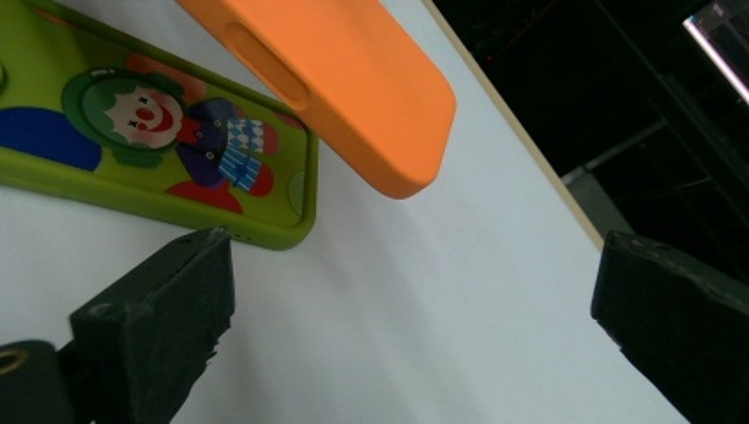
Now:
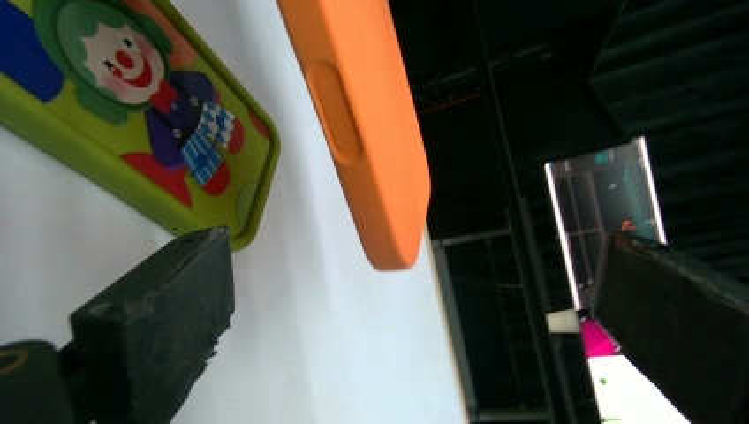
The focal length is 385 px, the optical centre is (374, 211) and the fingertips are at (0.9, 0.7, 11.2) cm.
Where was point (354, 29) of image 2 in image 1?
out of view
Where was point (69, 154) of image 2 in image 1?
[127, 204]
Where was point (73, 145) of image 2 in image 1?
[124, 195]
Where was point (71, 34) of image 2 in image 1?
[96, 112]
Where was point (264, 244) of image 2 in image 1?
[344, 223]
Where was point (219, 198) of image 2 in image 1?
[269, 197]
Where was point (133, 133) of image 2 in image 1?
[170, 169]
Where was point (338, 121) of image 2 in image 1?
[277, 73]
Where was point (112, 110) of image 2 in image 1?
[147, 157]
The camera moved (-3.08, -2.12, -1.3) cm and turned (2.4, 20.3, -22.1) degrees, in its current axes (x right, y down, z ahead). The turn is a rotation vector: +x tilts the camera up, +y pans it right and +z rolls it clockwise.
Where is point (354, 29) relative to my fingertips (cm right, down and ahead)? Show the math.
Match in image 1: out of view, so can't triangulate
Depth ≈ 9.7 cm
Right of the camera = (x - centre x) · depth / focal length = (354 - 374) · 9.7 / 385 = -0.5 cm
Down from the camera = (y - centre y) · depth / focal length = (29 - 211) · 9.7 / 385 = -4.6 cm
From the fingertips = (right, down, depth) - fingertips = (-0.5, -4.6, 9.7) - (0.9, 0.7, 11.2) = (-1.4, -5.3, -1.5) cm
Between the fingers? no
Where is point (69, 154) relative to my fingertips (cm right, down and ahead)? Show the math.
Match in image 1: (127, 204)
Lens distortion: small
With the camera's turn undone = (127, 204) rotated by (-2.4, -20.3, 22.1) degrees = (-99, 60)
Parallax in x = -99 - 69 = -168 px
Pixels from centre = -99 - 374 = -473 px
Depth = (focal length · move right - pixels from centre · move ahead) / parallax = (385 · (-3.08) - (-473) · (-1.3)) / (-168) = (-1185.8 - 614.9) / (-168) = -1800.7 / (-168) = 10.7 cm
Right of the camera = (x - centre x) · depth / focal length = (69 - 374) · 10.7 / 385 = -8.5 cm
Down from the camera = (y - centre y) · depth / focal length = (154 - 211) · 10.7 / 385 = -1.6 cm
From the fingertips = (right, down, depth) - fingertips = (-8.5, -1.6, 10.7) - (0.9, 0.7, 11.2) = (-9.4, -2.3, -0.5) cm
Between the fingers? no
